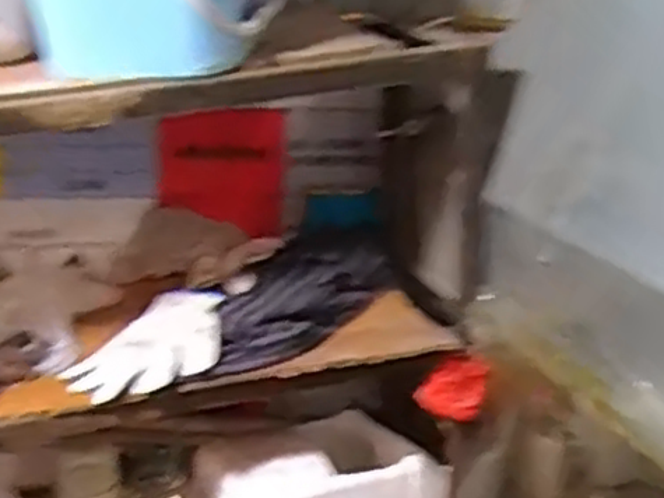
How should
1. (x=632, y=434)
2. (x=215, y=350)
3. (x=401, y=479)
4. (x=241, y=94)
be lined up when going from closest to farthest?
1. (x=632, y=434)
2. (x=241, y=94)
3. (x=215, y=350)
4. (x=401, y=479)

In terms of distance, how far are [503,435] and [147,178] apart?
19.91 inches

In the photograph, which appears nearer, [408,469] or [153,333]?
[153,333]

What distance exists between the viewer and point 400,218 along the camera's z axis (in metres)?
1.12

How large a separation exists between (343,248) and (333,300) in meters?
0.07

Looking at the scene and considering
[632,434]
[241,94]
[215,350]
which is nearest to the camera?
[632,434]

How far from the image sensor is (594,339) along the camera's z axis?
0.83m

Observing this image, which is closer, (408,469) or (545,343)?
(545,343)

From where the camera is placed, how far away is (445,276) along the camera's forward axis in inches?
40.34

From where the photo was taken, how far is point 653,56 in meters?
0.78

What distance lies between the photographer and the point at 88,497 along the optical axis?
1.03 m

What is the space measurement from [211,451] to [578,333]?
47.9 cm

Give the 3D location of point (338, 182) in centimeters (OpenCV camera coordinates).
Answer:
(0.7, -8.0, 116.8)

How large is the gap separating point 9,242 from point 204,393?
32.6 centimetres

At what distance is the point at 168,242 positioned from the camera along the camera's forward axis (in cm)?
111.2

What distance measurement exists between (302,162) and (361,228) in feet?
0.35

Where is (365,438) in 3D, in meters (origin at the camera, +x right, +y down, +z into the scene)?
(0.041, 0.236, 1.148)

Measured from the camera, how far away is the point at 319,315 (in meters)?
1.01

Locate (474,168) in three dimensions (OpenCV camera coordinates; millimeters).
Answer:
(141, -79, 960)

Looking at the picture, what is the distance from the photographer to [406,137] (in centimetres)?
111.1

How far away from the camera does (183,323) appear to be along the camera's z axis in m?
0.97

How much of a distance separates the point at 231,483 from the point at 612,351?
45.2 centimetres

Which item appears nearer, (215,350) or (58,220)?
(215,350)
